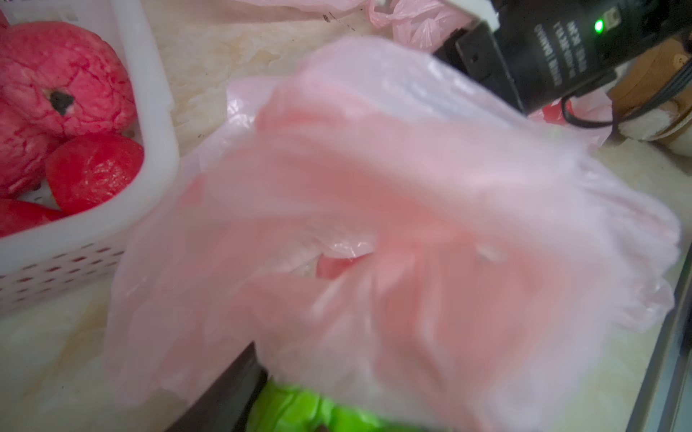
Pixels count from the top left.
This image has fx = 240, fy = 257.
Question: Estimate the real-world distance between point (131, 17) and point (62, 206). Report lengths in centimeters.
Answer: 11.9 centimeters

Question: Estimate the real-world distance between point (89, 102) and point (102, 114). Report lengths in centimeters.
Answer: 0.9 centimeters

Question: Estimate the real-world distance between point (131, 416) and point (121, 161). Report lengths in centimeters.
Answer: 14.7 centimeters

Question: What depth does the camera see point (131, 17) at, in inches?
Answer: 6.1 inches

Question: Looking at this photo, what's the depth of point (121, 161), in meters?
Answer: 0.154 meters

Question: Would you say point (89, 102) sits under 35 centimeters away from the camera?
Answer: yes

